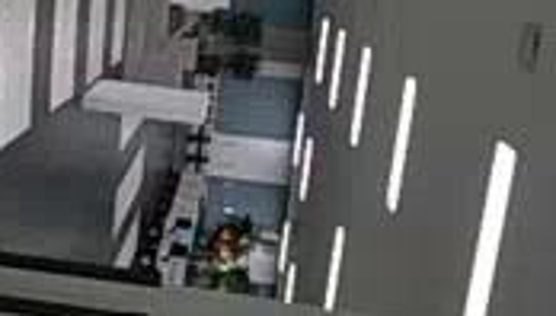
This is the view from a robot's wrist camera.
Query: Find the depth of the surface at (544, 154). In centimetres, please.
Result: 386.6 cm.
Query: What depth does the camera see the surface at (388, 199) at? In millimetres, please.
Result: 7033 mm.
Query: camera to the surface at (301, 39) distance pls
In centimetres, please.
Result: 1334.7 cm.
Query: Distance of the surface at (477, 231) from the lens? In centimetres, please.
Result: 468.6 cm.
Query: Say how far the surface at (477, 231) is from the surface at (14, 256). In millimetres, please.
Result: 2993 mm.
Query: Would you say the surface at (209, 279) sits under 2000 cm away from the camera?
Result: Yes.
